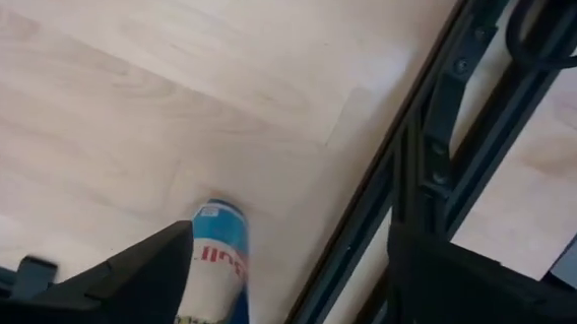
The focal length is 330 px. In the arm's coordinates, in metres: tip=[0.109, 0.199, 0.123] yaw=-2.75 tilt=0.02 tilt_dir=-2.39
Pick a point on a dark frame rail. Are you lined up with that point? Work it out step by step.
Dark frame rail: pixel (411, 164)
Going straight down, the gripper lands at: (271, 136)
Gap right in the image ≈ 0.079 m
Gap up in the image ≈ -0.005 m
Image right, in the arm's axes = (cos(yaw), sin(yaw)) = (cos(-2.75), sin(-2.75)) = (-0.924, -0.382)
Image up, in the arm's axes = (-sin(yaw), cos(yaw)) = (0.382, -0.924)
Move = gap right · image right + gap up · image up = 0.079 · (-0.924, -0.382) + (-0.005) · (0.382, -0.924) = (-0.075, -0.026) m
Goal = tip + move = (0.109, 0.199) + (-0.075, -0.026) = (0.034, 0.173) m
Length of the move = √((-0.075)² + (-0.026)²) = 0.079 m
Lined up (within 0.02 m)? 0.079 ≥ 0.02, so no
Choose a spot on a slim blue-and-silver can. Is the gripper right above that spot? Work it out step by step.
Slim blue-and-silver can: pixel (213, 263)
Going straight down, the gripper lands at: (271, 136)
Gap right in the image ≈ -0.032 m
Gap up in the image ≈ -0.044 m
Image right, in the arm's axes = (cos(yaw), sin(yaw)) = (cos(-2.75), sin(-2.75)) = (-0.924, -0.382)
Image up, in the arm's axes = (-sin(yaw), cos(yaw)) = (0.382, -0.924)
Move = gap right · image right + gap up · image up = -0.032 · (-0.924, -0.382) + (-0.044) · (0.382, -0.924) = (0.013, 0.053) m
Goal = tip + move = (0.109, 0.199) + (0.013, 0.053) = (0.122, 0.252) m
Length of the move = √(0.013² + 0.053²) = 0.055 m
Lined up (within 0.02 m)? 0.055 ≥ 0.02, so no
